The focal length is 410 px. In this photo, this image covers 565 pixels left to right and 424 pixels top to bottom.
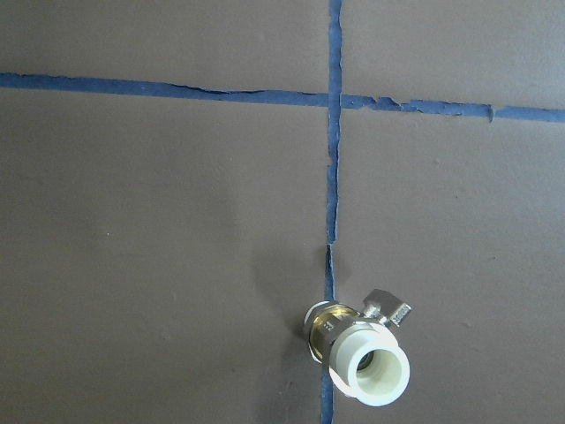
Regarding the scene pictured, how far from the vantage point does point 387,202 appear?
307 millimetres

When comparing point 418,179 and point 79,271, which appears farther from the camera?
point 418,179

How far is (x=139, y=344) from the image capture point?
0.279 meters

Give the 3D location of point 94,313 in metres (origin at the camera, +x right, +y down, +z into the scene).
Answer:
(-0.127, 0.066, 0.275)

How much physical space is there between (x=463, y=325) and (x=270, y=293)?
15.2 centimetres

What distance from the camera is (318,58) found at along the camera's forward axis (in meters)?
0.300

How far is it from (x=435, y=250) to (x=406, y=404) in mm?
117

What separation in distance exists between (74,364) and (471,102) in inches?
13.52

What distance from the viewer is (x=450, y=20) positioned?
12.45 inches

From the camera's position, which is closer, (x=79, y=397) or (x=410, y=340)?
(x=79, y=397)

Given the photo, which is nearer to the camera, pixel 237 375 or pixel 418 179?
pixel 237 375

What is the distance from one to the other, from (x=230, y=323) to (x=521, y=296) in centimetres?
22.7

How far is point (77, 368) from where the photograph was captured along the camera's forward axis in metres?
0.273

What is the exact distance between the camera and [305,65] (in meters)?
0.299

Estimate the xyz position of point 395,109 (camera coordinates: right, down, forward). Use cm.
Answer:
(8.5, -7.8, 30.9)

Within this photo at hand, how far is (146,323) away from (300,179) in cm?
14.6

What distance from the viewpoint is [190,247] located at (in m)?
0.285

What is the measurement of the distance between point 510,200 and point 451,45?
0.424 feet

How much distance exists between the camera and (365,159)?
0.305m

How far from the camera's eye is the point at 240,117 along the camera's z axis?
11.48 inches

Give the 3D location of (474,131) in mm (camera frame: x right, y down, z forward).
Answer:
(148, -64, 318)
